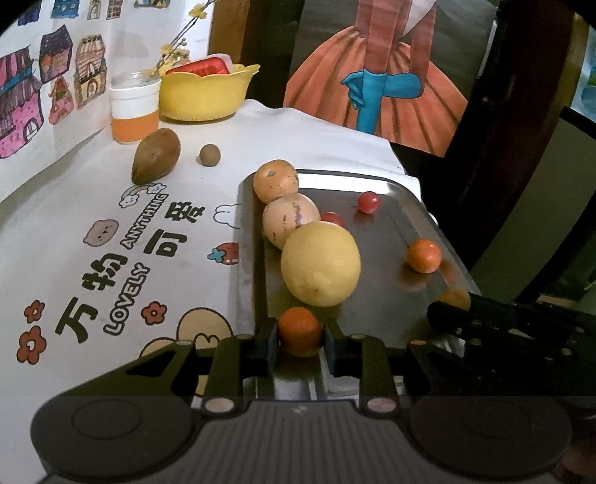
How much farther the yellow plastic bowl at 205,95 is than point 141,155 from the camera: 11.8 cm.
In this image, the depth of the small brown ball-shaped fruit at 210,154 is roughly 31.2 cm.
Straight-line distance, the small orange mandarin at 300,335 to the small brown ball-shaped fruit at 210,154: 26.6 cm.
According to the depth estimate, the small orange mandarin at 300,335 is 13.8 cm from the camera.
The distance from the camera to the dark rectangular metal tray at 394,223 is 29.6 cm.
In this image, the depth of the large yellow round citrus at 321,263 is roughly 16.7 cm.
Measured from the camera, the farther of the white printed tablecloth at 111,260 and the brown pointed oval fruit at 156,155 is the brown pointed oval fruit.
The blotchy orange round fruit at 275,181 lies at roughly 25.7 cm from the camera.
